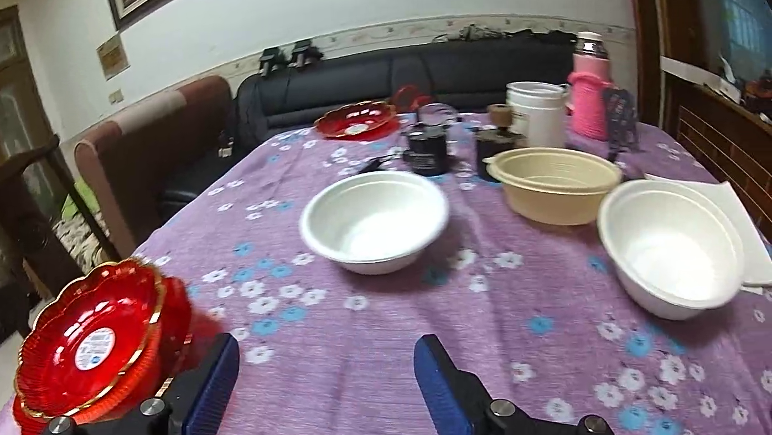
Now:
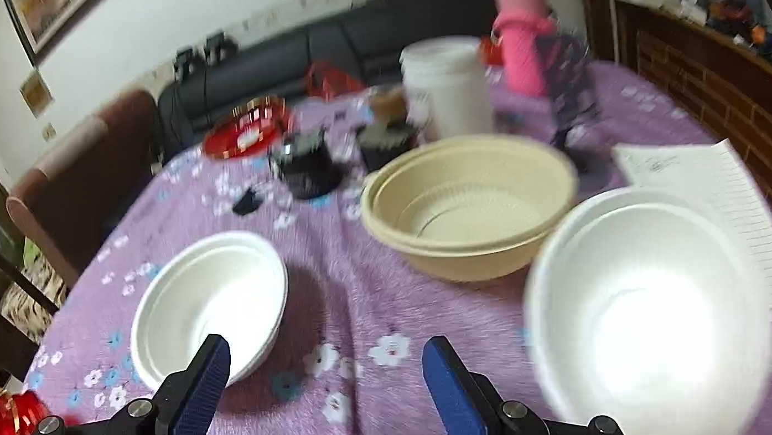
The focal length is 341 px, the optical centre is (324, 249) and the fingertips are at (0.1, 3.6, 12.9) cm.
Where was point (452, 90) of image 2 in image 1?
[544, 116]
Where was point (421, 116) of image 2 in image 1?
[519, 131]
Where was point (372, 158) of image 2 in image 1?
[487, 149]
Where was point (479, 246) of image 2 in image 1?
[569, 189]
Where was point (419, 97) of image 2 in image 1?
[520, 116]
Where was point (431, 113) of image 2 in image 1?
[526, 130]
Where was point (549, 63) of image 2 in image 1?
[607, 109]
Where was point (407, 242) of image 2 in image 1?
[529, 184]
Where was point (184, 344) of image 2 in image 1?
[338, 246]
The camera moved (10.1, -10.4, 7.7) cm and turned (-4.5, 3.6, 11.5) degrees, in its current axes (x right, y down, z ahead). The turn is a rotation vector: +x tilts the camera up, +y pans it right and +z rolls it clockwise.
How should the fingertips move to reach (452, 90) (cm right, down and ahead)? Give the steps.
Same point in image 1: (544, 116)
Lens distortion: too large to triangulate
Estimated depth ≈ 26.3 cm
Right of the camera ≈ 11.4 cm
Down from the camera ≈ -14.1 cm
Offset = (right, down, depth) - fingertips = (11.4, -14.1, 26.3) - (0.1, 3.6, 12.9) = (11.3, -17.7, 13.4) cm
Between the fingers? no
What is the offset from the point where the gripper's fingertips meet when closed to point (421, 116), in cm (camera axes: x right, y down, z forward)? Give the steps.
Same point in image 1: (519, 131)
Lens distortion: too large to triangulate
Estimated depth ≈ 28.6 cm
Right of the camera ≈ 8.9 cm
Down from the camera ≈ -12.2 cm
Offset = (right, down, depth) - fingertips = (8.9, -12.2, 28.6) - (0.1, 3.6, 12.9) = (8.8, -15.8, 15.7) cm
Between the fingers? no
